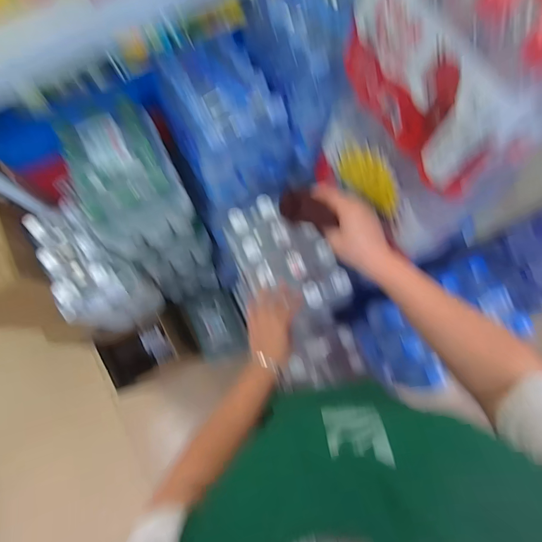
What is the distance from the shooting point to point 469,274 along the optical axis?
0.63m

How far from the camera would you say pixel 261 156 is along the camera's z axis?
64.2cm

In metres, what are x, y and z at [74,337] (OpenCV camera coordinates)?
(-0.963, 0.325, 1.558)

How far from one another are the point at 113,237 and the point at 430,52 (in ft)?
1.87

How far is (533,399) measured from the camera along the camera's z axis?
11.49 inches

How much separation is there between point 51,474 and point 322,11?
6.847 feet

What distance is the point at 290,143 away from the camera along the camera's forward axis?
25.86 inches

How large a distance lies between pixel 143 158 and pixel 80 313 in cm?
37.6

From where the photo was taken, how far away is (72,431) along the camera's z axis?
1611mm

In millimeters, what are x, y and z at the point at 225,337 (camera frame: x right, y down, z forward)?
(-168, 246, 1190)

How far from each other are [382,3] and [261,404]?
1.652 feet

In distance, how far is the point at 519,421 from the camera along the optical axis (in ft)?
0.96

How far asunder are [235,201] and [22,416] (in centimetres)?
158.8

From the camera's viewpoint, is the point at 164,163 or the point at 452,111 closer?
the point at 452,111

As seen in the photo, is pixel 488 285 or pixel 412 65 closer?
pixel 412 65

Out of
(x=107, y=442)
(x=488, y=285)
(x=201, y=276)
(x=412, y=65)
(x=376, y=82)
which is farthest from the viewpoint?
(x=107, y=442)

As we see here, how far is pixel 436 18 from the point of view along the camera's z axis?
0.30m

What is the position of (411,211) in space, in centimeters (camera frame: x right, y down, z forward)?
(20.3, -8.5, 47.0)

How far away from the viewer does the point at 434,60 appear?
12.27 inches

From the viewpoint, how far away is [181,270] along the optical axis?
91.1cm

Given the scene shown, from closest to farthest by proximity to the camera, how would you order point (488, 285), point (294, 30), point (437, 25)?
point (437, 25)
point (294, 30)
point (488, 285)

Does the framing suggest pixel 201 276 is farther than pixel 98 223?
Yes

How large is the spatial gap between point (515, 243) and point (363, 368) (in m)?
0.38
